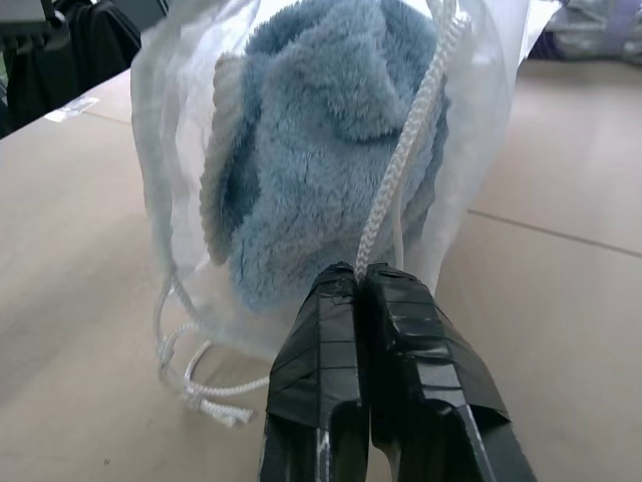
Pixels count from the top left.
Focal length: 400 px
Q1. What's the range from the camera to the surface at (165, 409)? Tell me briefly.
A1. Estimated at 20.9cm.

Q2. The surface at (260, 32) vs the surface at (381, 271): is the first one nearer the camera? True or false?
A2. False.

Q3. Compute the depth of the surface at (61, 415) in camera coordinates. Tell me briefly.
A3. I'd estimate 22.4cm.

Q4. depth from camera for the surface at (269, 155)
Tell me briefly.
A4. Its depth is about 10.9cm.

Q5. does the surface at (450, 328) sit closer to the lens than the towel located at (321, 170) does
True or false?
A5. True.

